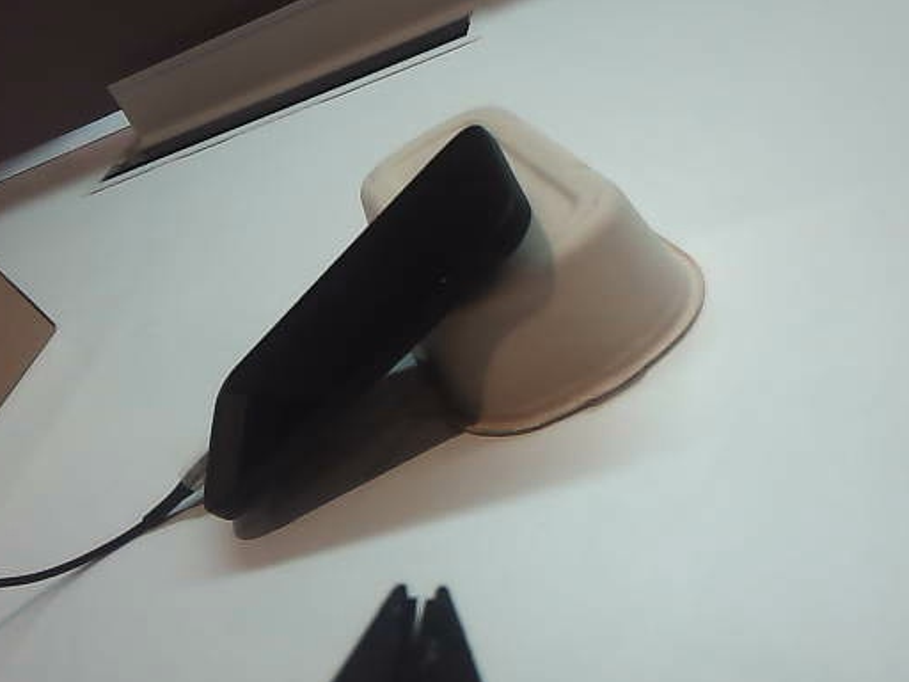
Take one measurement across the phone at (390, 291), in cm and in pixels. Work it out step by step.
True size ≈ 16.8 cm
Opposite edges: (206, 484), (508, 169)
Apparent size = √((508 - 206)² + (484 - 169)²) = 436 px
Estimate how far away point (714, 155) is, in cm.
37.5
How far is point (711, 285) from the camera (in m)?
0.31
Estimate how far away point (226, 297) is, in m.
0.47
